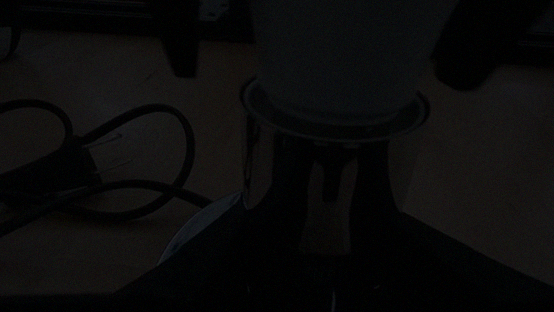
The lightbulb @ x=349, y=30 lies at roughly 5.1 cm from the camera.
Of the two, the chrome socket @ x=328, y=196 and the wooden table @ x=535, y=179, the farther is the wooden table.
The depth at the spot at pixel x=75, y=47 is 35.1 cm.
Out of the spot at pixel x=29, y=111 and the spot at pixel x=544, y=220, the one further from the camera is the spot at pixel x=29, y=111.
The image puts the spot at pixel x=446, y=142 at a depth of 22.2 cm.
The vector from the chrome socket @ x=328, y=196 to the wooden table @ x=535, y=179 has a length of 18.4 cm.
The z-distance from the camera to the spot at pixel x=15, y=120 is 22.5 cm.
